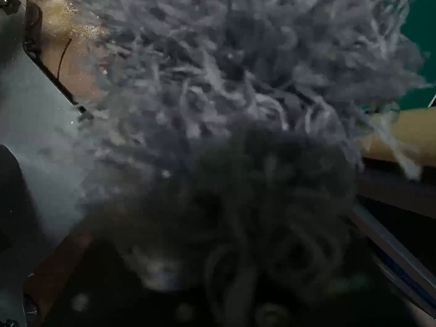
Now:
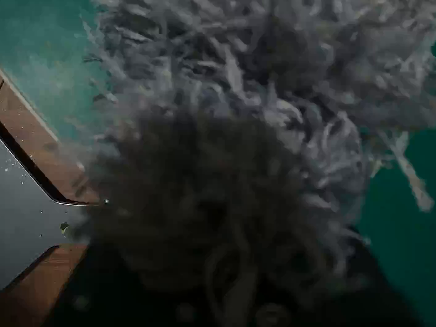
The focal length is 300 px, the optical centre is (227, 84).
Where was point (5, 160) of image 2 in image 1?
[71, 115]
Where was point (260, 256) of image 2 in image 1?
on the gripper
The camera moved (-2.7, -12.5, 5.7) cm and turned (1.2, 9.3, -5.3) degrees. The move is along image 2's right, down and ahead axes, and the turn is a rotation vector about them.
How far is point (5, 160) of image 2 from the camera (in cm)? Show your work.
Same point in image 1: (71, 115)
Lens distortion: too large to triangulate
Depth by eye ≈ 65.1 cm
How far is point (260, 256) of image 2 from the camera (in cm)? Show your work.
Same point in image 1: it moves with the camera, so can't triangulate
Depth by eye ≈ 5.9 cm
